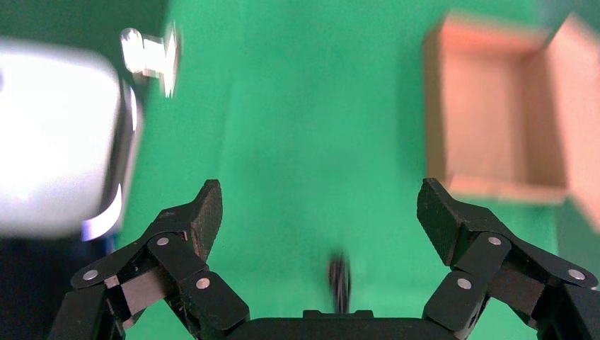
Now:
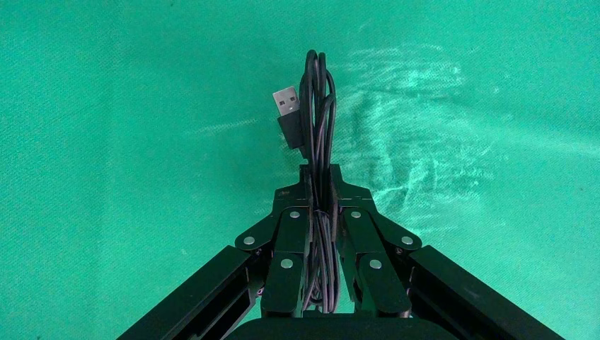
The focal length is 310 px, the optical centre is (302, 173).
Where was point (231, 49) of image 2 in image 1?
[255, 260]
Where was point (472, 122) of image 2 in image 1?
[375, 286]
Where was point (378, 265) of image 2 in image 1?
on the gripper
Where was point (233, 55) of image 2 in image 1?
[256, 263]
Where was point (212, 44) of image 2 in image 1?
[247, 258]
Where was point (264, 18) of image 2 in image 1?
[271, 244]
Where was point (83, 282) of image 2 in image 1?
out of view
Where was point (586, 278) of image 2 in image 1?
out of view
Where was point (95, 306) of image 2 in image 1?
out of view
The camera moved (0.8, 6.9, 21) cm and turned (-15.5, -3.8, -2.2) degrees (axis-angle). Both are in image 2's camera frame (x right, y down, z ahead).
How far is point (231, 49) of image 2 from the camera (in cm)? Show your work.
Match in image 1: (255, 260)
Lens distortion: small
Corrected for the turn = (255, 260) rotated by (15.5, 3.8, 2.2) degrees = (276, 172)
Disparity in y = 172 - 49 = 123 px
Pixels from centre = 172 - 173 = -1 px
Depth = (focal length * move down - pixels from centre * move ahead) / disparity = (310 * 6.9 - (-1) * 21) / 123 = (2139 - (-21)) / 123 = 2160 / 123 = 17.6 cm
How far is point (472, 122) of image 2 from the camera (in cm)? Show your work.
Match in image 1: (375, 286)
Lens distortion: small
Corrected for the turn = (375, 286) rotated by (15.5, 3.8, 2.2) degrees = (389, 202)
Disparity in x = 389 - 472 = -83 px
Pixels from centre = 389 - 302 = 87 px
Depth = (focal length * move right - pixels from centre * move ahead) / disparity = (310 * 0.8 - 87 * 21) / (-83) = (248 - 1827) / (-83) = -1579 / (-83) = 19.0 cm
